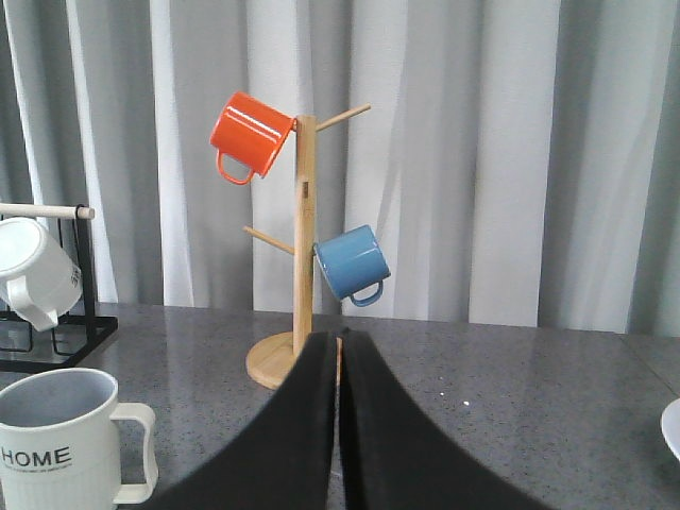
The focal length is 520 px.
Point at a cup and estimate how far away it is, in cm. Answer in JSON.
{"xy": [351, 259], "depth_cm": 56.3}
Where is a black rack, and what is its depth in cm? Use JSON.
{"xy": [29, 351], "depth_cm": 62.9}
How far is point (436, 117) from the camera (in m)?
0.673
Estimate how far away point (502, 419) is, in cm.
52.6
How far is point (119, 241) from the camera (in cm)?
77.1
